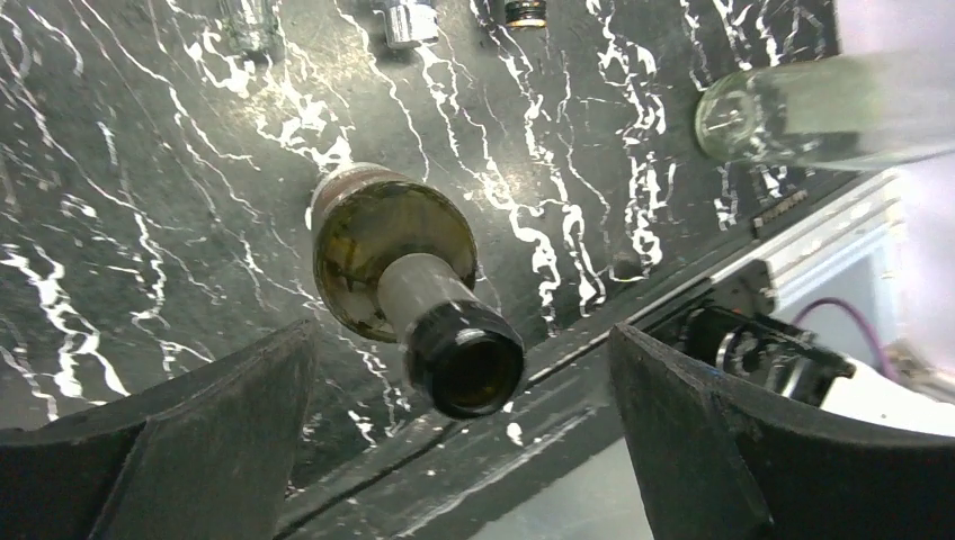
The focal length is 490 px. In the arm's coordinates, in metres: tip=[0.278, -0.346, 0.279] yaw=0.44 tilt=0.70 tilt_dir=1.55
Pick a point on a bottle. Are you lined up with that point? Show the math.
Bottle: pixel (380, 253)
Going straight down, the gripper lands at: (460, 332)
Gap right in the image ~ -0.013 m
Gap up in the image ~ 0.014 m
Image right, in the arm's axes = (cos(yaw), sin(yaw)) = (cos(0.44), sin(0.44)) = (0.905, 0.426)
Image up, in the arm's axes = (-sin(yaw), cos(yaw)) = (-0.426, 0.905)
Move = gap right * image right + gap up * image up = -0.013 * (0.905, 0.426) + 0.014 * (-0.426, 0.905) = (-0.018, 0.007) m
Target = tip + move = (0.278, -0.346) + (-0.018, 0.007) = (0.260, -0.339) m
Length of the move = sqrt((-0.018)**2 + 0.007**2) = 0.019 m
Lined up (within 0.02 m)? 0.019 < 0.02, so yes
